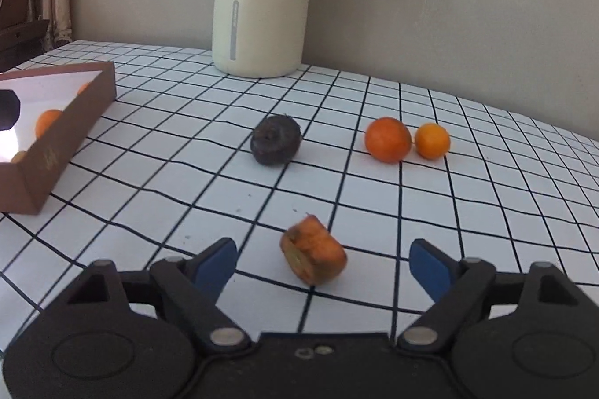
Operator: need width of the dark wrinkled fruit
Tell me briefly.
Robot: Somewhere near 4.1 cm.
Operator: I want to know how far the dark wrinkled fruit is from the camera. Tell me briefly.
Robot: Looks like 25.7 cm.
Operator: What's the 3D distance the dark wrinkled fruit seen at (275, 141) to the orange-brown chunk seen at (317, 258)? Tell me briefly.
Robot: Looks like 12.3 cm.
